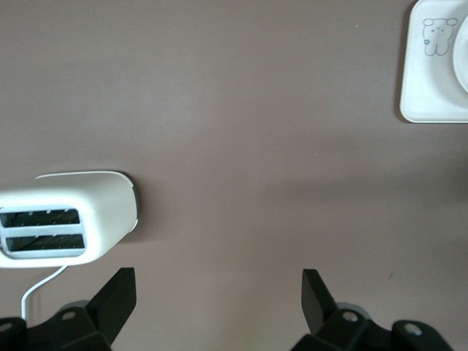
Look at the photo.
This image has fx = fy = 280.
the cream toaster near (69, 215) left-right offset - 27.8 centimeters left
